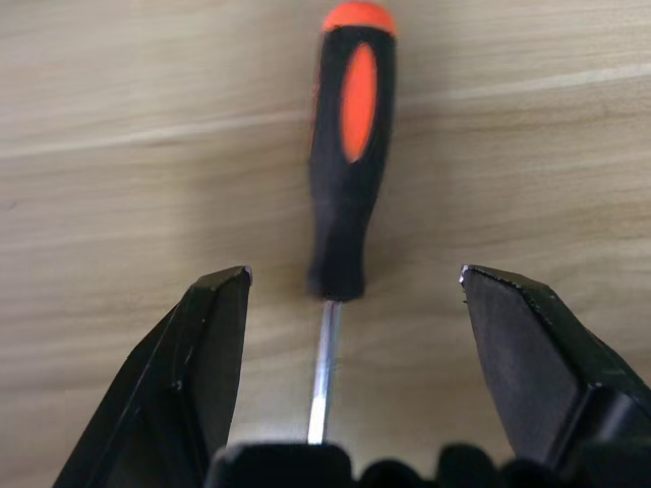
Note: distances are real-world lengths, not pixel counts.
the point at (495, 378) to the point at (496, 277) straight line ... 22 mm.
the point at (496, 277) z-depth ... 90 mm.
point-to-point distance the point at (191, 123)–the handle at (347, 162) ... 59 mm.
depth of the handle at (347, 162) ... 122 mm.
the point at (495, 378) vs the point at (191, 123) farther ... The point at (191, 123).
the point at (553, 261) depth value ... 139 mm.
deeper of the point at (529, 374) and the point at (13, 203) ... The point at (13, 203).
